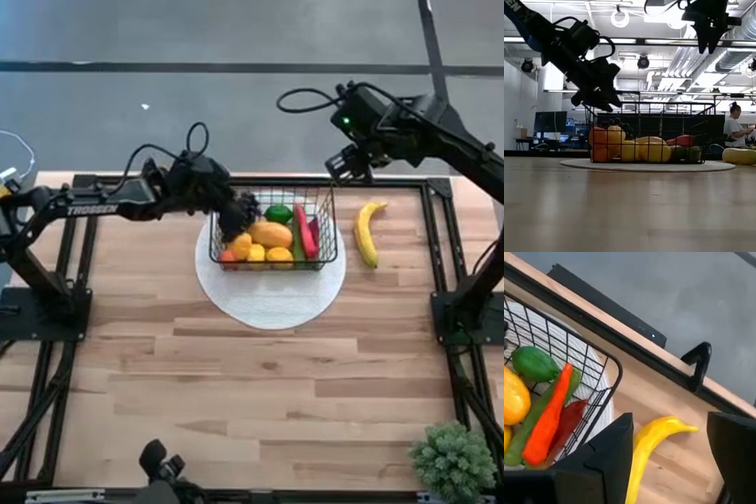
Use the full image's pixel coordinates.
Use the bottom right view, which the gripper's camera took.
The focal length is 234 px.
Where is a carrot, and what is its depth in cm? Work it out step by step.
Location: (548, 421)
Endpoints: (531, 464), (569, 364)
Apparent size = sqrt((569 - 531)**2 + (464 - 364)**2) = 107 px
Real size ~ 15.0 cm
Distance from the camera = focal length * real size / apparent size = 234 * 15.0 / 107 = 32.8 cm
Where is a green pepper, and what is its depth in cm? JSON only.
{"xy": [535, 417], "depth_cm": 33.8}
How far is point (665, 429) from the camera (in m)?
0.390
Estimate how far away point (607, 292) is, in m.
1.388
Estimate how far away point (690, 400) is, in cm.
44.4
